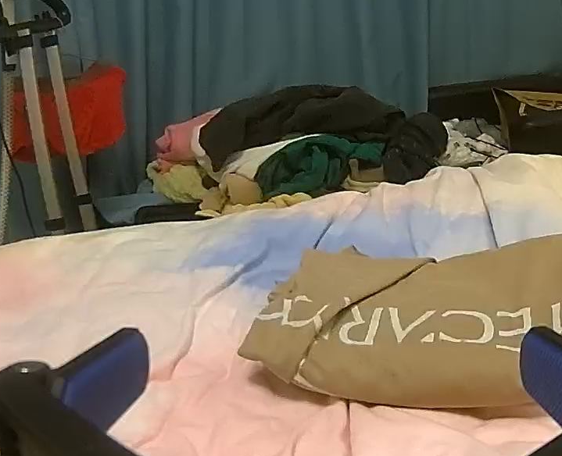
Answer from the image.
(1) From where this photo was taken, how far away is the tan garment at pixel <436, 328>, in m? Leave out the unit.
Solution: 0.411
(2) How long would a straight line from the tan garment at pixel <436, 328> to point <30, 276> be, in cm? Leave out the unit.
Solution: 49.0
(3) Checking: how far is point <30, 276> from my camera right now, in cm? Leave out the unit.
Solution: 66.3
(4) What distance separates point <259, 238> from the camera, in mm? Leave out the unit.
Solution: 669
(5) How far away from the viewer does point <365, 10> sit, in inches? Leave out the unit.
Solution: 68.3
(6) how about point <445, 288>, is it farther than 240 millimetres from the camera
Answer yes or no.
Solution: Yes
